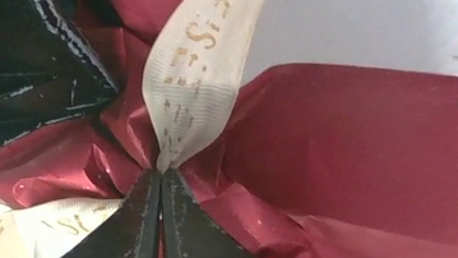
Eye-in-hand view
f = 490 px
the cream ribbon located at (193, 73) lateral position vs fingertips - 1.1 cm right.
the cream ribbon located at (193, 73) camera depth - 15.6 cm.
